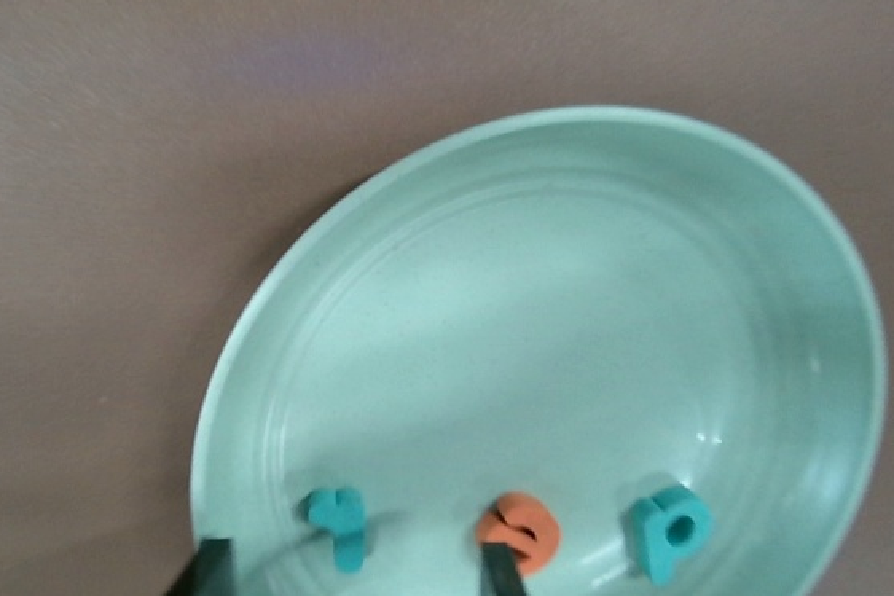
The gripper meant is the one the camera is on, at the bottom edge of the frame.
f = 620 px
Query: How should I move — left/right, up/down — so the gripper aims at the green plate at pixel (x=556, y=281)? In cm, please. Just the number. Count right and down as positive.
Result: (5.5, -7.7)
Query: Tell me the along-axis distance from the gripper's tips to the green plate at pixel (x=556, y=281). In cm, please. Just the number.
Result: 1.9
